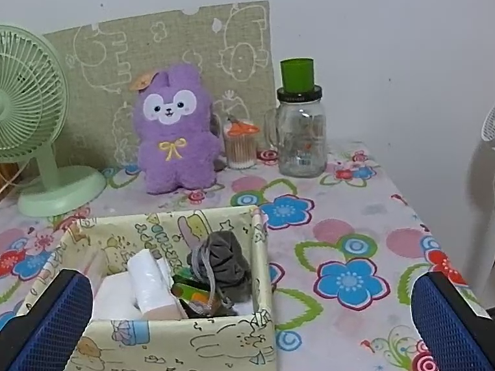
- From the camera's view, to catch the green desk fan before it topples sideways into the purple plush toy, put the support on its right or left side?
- Right
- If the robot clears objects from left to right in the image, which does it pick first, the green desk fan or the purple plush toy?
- The green desk fan
